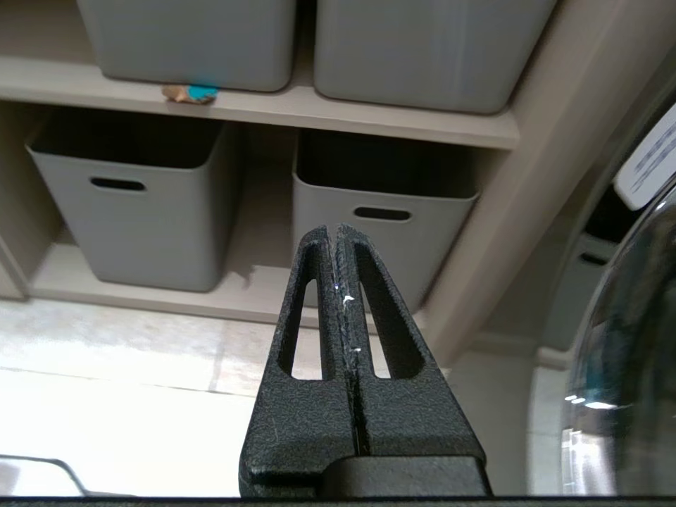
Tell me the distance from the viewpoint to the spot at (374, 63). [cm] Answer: 51.2 cm
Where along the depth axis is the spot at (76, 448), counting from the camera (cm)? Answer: 65.5 cm
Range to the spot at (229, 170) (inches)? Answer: 30.3 in
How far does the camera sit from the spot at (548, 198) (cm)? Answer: 54.4 cm
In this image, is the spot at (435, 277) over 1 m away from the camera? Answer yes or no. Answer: no
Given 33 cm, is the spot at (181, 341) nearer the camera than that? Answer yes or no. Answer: no
